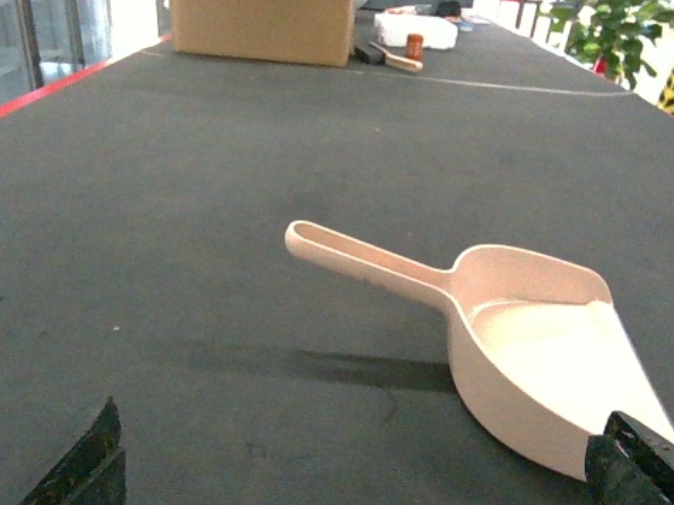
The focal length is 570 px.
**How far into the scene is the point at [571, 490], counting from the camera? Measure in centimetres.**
33.1 centimetres

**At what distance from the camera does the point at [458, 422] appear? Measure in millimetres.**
373 millimetres

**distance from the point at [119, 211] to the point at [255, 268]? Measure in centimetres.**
19.4 centimetres

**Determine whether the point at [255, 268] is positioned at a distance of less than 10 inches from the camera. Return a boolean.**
false

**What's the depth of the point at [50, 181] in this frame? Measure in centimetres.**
67.6 centimetres

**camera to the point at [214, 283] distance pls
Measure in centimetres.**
50.2 centimetres

